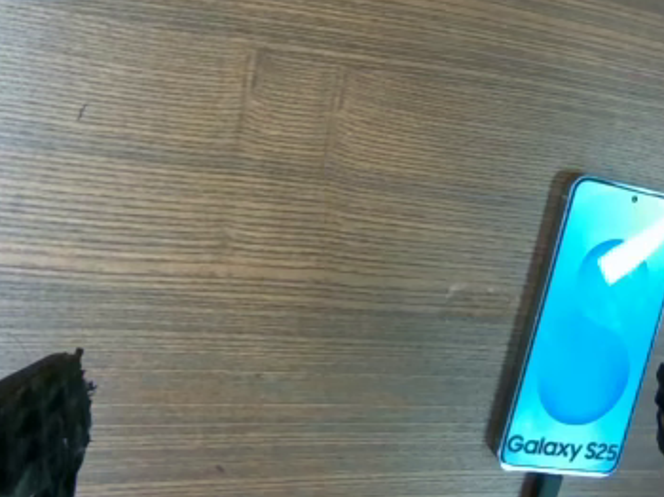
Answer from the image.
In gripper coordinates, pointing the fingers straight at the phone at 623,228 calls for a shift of 11 cm to the right and 8 cm down.
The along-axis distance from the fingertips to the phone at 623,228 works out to 18 cm.
